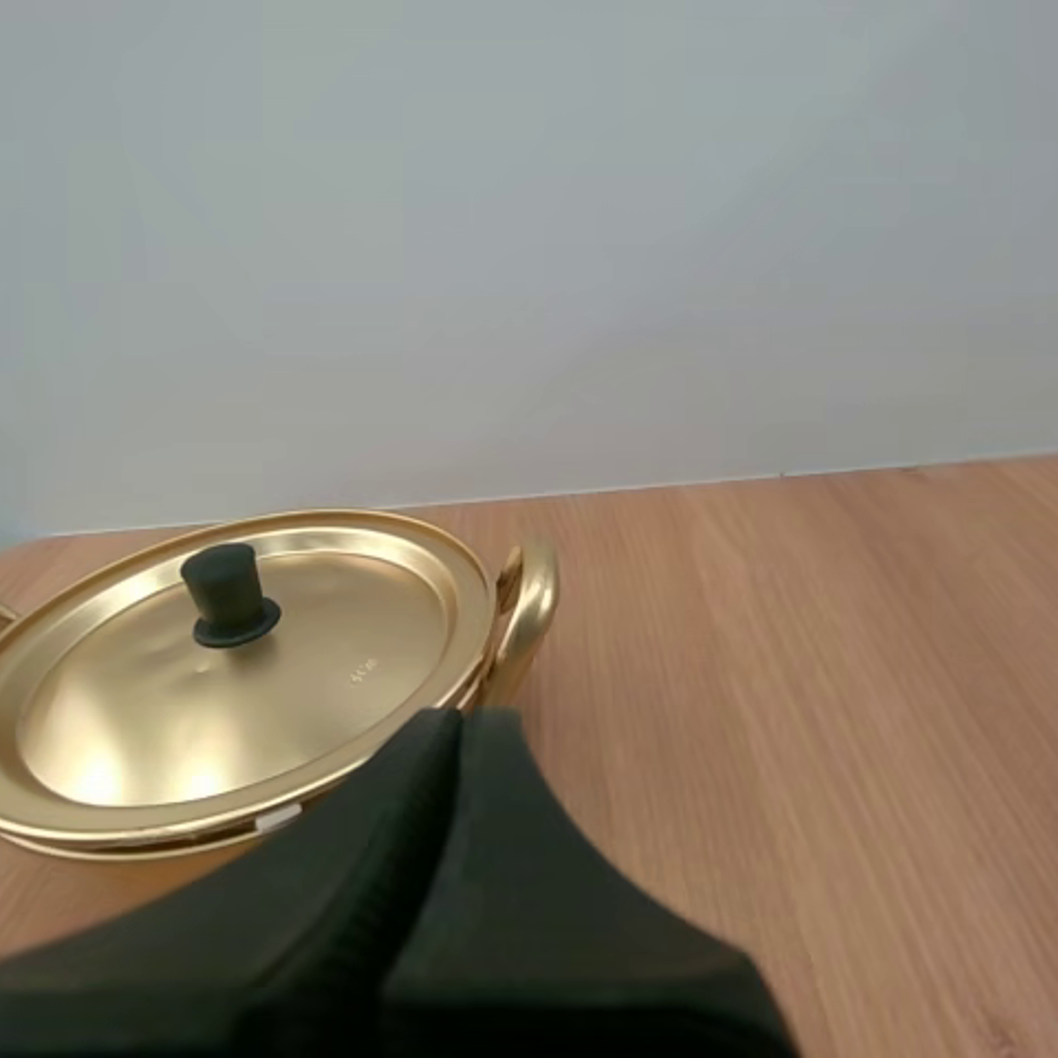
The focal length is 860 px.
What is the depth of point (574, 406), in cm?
47.6
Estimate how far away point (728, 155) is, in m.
0.412
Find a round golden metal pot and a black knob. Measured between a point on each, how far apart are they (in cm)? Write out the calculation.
Round golden metal pot: at (100, 737), depth ≈ 23.9 cm
Black knob: at (239, 616), depth ≈ 26.2 cm
Offset in the image plane ≈ 4.4 cm
Depth offset = 26.2 − 23.9 = 2.3 cm
Total distance = √(offset in the image plane² + depth offset²) = √(4.4² + 2.3²) = 5.0 cm
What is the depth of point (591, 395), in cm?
47.3
